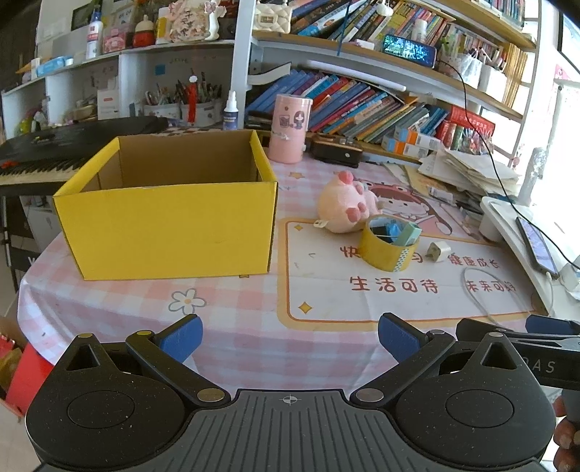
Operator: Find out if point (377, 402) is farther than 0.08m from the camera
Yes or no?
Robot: No
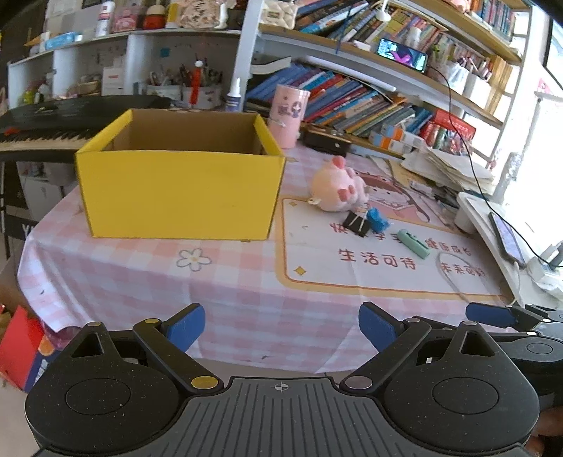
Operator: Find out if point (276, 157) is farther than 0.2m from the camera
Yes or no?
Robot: Yes
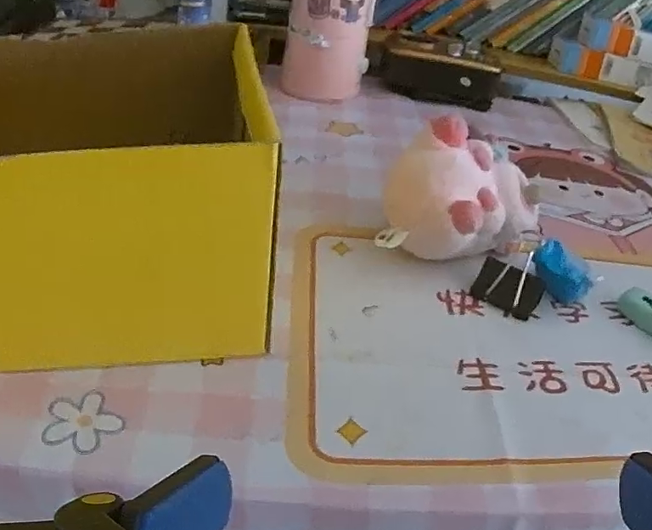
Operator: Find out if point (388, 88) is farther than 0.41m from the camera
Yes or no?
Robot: Yes
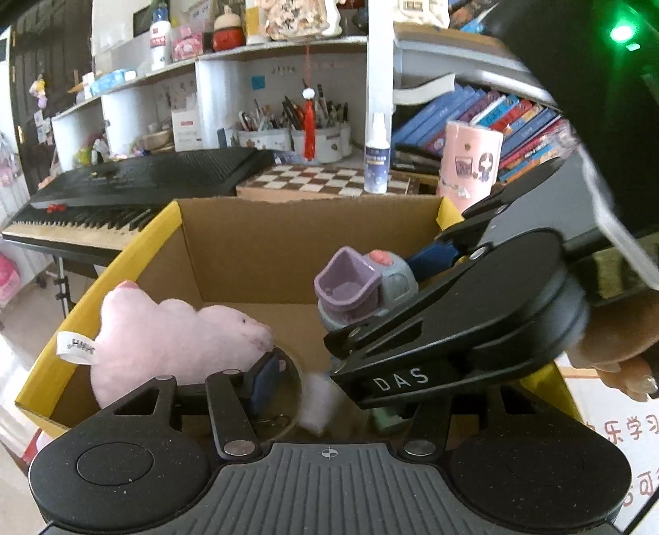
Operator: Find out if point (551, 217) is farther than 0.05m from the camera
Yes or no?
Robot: Yes
